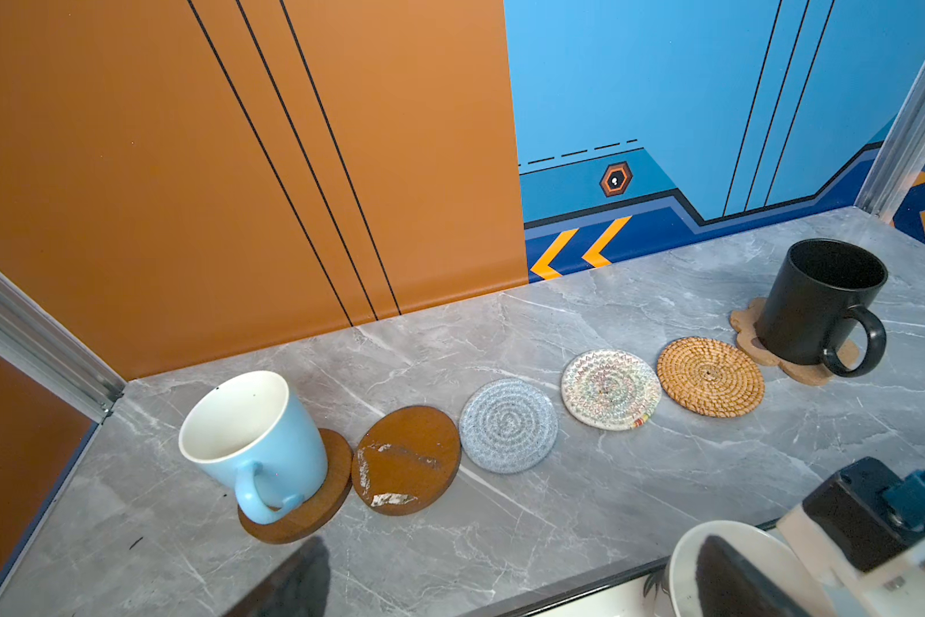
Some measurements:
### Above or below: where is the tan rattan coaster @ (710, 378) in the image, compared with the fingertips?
The tan rattan coaster @ (710, 378) appears above the fingertips in the image.

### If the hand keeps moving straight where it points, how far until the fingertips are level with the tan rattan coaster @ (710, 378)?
To be level with the tan rattan coaster @ (710, 378), the gripper must still advance 296 millimetres.

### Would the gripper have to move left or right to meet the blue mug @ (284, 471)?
To center on the blue mug @ (284, 471), the arm must translate left.

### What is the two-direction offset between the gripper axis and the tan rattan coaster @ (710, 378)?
To center the tan rattan coaster @ (710, 378) on the tool axis, the gripper moves 218 millimetres right and 137 millimetres down.

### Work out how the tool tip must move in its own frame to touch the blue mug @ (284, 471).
Using the gripper's own axes, the move from the fingertips to the blue mug @ (284, 471) is 188 millimetres left, 148 millimetres down and 182 millimetres forward.

